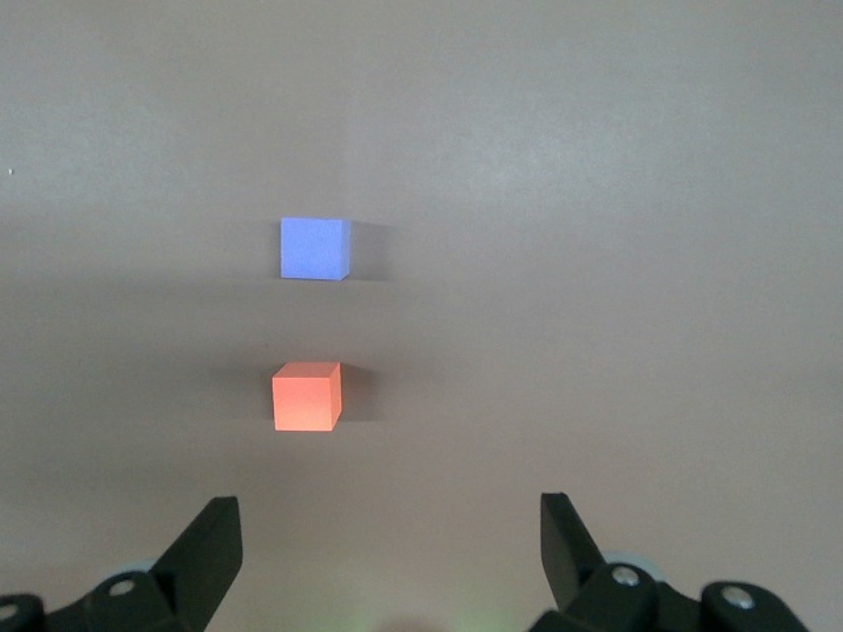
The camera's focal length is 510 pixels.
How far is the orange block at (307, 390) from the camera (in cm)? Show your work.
Physical size ≈ 7.5 cm
Edges: (307, 362), (307, 429)
Size in pixels = 429 - 362 = 67 px
Distance = focal length × physical size / size in pixels = 510 × 7.5 / 67 = 57.1 cm
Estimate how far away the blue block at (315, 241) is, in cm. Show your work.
Physical size ≈ 5.9 cm
Edges: (314, 278), (316, 219)
Size in pixels = √((316 - 314)² + (278 - 219)²) = 59 px
Distance = focal length × physical size / size in pixels = 510 × 5.9 / 59 = 51.0 cm
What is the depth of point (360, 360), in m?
0.59
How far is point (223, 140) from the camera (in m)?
0.54
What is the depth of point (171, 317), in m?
0.58
